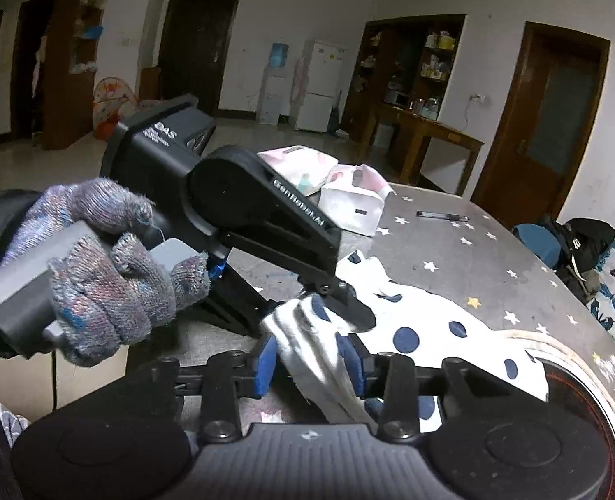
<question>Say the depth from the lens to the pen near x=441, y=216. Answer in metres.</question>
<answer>around 0.534 metres</answer>
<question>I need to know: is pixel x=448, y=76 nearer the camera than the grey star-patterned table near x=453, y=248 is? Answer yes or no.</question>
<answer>no</answer>
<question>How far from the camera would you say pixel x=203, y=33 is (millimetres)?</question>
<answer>around 3420 millimetres</answer>
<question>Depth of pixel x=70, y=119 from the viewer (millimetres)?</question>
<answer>around 2418 millimetres</answer>
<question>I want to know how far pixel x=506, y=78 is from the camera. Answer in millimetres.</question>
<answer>around 1902 millimetres</answer>
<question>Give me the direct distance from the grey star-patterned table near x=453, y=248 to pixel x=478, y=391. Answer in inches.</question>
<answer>around 16.2 inches</answer>
